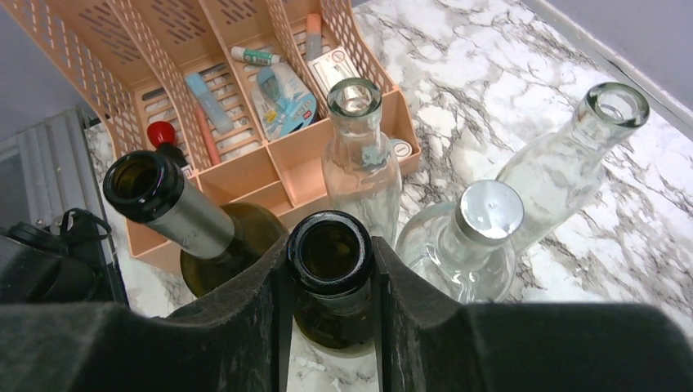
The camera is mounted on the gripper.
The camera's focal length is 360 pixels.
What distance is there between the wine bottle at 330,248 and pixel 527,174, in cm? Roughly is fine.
16
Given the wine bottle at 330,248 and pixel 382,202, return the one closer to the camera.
wine bottle at 330,248
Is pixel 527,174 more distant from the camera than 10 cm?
Yes
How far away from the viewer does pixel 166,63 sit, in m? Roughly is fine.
0.47
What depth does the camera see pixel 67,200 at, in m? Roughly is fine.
0.48
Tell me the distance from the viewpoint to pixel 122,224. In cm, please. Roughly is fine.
46
